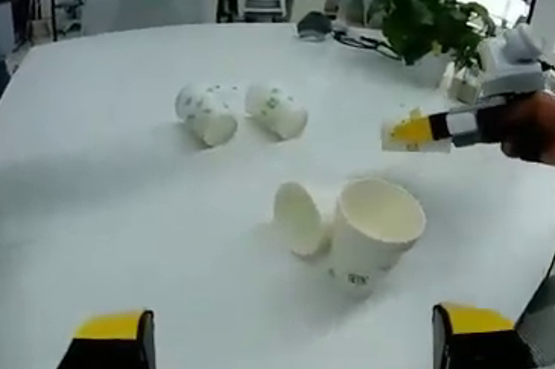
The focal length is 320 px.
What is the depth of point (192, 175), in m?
0.40
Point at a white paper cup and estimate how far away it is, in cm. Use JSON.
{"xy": [379, 222], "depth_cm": 25.9}
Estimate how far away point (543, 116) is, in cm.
25.4
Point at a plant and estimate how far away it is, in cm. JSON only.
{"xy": [426, 22], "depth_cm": 71.0}
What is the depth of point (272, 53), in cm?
85.6
